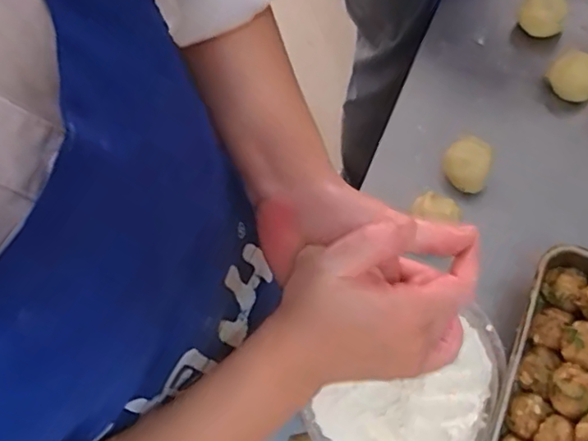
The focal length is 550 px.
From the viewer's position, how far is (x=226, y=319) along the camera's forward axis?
1.307ft

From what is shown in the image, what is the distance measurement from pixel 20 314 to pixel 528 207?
541mm

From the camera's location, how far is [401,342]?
0.30m

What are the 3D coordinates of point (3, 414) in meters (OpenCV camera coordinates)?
(-0.100, 0.068, 0.209)

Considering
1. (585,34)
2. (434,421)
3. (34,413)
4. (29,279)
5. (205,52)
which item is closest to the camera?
(29,279)

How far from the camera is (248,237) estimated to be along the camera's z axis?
39.8 centimetres

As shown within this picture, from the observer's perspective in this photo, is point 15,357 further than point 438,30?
No

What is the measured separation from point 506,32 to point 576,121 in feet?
0.46

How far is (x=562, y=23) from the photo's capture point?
627 millimetres

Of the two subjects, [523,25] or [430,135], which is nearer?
[523,25]

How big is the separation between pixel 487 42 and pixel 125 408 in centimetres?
57.3

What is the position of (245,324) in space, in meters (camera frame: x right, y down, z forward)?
(-0.034, 0.077, 0.415)

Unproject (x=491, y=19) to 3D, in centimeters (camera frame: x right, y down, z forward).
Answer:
(24.9, -25.3, 66.2)

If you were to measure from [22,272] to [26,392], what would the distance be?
0.182ft

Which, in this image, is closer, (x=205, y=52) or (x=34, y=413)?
(x=34, y=413)

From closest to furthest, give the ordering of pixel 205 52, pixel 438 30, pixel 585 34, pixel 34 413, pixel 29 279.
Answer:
pixel 29 279
pixel 34 413
pixel 205 52
pixel 585 34
pixel 438 30

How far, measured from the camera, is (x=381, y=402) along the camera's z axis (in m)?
0.51

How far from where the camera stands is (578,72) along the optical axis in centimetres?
57.9

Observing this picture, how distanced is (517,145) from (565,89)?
0.10m

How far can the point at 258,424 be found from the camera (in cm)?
33.2

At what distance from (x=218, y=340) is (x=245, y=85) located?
0.18 metres

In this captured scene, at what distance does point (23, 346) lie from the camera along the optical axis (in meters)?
0.19

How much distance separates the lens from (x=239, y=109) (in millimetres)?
351
